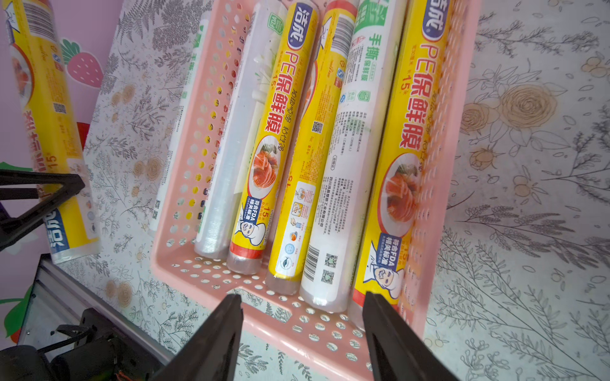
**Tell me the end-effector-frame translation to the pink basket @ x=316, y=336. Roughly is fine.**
0.01 m to the right, then 0.09 m down, then 0.04 m forward

